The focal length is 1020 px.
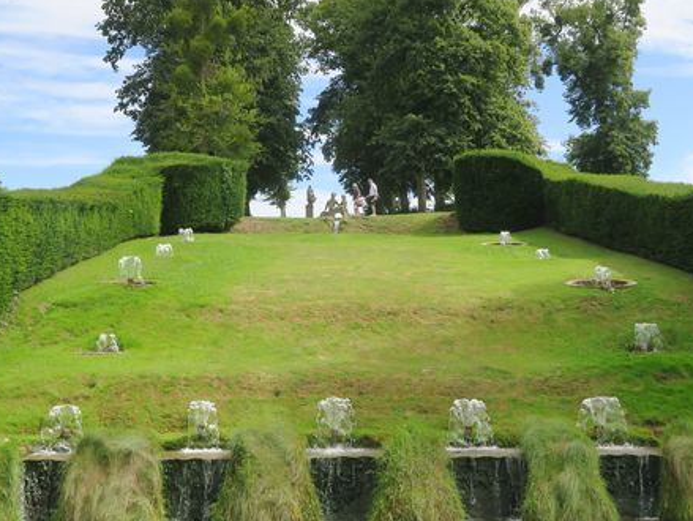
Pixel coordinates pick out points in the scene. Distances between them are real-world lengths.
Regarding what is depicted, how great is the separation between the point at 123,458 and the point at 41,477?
143cm

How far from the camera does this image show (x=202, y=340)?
20352 mm

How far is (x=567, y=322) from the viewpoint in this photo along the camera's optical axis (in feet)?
68.3

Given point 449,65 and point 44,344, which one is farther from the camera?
point 449,65

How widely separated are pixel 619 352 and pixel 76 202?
1526cm

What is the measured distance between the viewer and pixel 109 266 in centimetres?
2677

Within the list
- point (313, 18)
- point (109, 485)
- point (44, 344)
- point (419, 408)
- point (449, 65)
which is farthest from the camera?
point (313, 18)

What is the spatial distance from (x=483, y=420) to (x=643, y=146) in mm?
45049

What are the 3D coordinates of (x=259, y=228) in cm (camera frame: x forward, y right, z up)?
(3847, -327, 122)

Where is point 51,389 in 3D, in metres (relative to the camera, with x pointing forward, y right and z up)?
(17.11, -4.94, -2.15)

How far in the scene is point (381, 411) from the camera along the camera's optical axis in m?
16.5

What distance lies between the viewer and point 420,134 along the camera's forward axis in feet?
152

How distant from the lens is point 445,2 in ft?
155

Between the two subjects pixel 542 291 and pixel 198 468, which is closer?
pixel 198 468

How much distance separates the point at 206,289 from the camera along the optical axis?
23273 millimetres

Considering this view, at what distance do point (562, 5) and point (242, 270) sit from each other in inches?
1554

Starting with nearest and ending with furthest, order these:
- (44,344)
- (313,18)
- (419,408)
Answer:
(419,408) → (44,344) → (313,18)

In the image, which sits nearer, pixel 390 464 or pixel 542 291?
pixel 390 464

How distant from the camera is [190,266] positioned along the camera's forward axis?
26.5 meters

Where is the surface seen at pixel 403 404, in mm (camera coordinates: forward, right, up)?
(16683, 932, -2368)

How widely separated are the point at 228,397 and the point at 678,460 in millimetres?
7239

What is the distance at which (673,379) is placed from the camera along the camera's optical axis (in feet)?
57.7

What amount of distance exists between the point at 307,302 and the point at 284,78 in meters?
30.9
